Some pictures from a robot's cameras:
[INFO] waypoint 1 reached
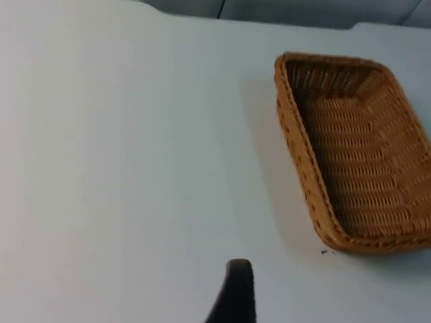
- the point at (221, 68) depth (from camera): 615 millimeters
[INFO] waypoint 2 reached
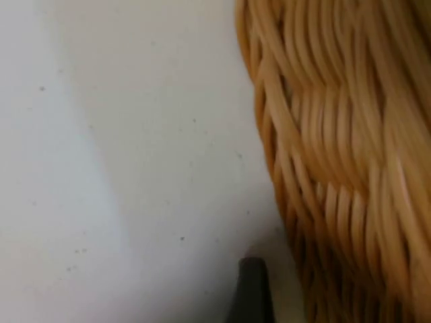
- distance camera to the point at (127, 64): 107 millimeters
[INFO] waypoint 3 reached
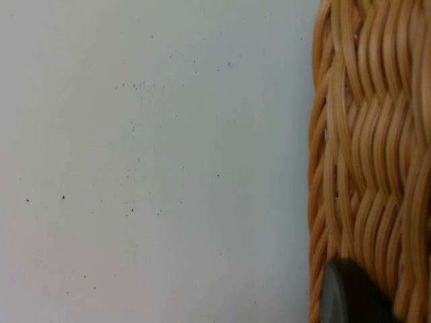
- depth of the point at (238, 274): 237 millimeters
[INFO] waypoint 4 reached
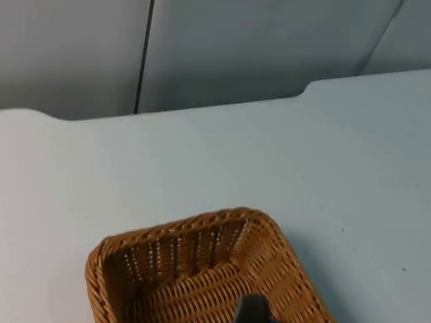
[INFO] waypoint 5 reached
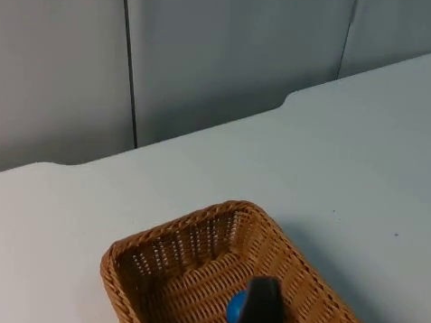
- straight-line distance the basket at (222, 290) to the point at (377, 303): 177 millimeters
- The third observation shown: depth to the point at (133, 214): 202 millimeters
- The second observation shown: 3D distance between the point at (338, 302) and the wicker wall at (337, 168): 42 millimeters
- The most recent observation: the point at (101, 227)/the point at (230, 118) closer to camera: The point at (101, 227)
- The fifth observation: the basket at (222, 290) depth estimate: 618 millimeters
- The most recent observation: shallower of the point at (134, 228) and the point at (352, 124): The point at (134, 228)
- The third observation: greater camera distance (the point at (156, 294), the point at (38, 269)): The point at (156, 294)
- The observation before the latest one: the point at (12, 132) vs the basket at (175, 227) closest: The basket at (175, 227)
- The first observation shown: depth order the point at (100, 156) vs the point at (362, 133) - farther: The point at (362, 133)
